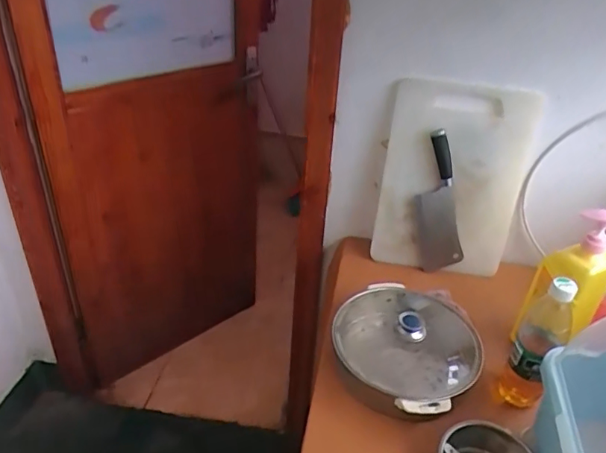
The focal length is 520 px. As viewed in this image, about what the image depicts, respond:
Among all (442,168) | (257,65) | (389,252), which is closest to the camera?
(442,168)

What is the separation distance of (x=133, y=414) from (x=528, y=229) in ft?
4.273

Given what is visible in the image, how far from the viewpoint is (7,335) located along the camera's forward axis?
1.303 meters

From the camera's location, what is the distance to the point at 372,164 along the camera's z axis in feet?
3.514

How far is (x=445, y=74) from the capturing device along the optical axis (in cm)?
98.7

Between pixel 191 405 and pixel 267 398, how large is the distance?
247mm

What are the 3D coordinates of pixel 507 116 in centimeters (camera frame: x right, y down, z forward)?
(36.1, -19.4, 91.6)

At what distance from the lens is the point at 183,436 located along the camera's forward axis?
5.382 ft

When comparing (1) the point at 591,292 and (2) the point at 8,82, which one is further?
(2) the point at 8,82

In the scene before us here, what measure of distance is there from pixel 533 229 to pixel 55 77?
100.1 centimetres

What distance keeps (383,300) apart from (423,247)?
200 millimetres

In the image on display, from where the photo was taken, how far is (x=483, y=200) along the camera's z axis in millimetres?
1004

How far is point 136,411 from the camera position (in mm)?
1646

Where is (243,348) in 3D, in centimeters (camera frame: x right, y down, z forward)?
(-20.1, 41.3, 175.9)

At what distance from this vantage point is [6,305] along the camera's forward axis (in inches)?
50.17

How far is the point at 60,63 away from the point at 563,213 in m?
1.093

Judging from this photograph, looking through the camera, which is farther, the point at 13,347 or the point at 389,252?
the point at 13,347

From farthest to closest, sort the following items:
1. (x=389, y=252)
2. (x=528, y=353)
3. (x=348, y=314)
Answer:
(x=389, y=252) > (x=348, y=314) > (x=528, y=353)

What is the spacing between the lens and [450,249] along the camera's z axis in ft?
3.445

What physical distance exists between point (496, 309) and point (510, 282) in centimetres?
6.6

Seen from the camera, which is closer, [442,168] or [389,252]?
[442,168]

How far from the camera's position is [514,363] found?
30.85 inches

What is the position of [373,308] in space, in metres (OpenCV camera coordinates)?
(0.123, 0.143, 0.908)
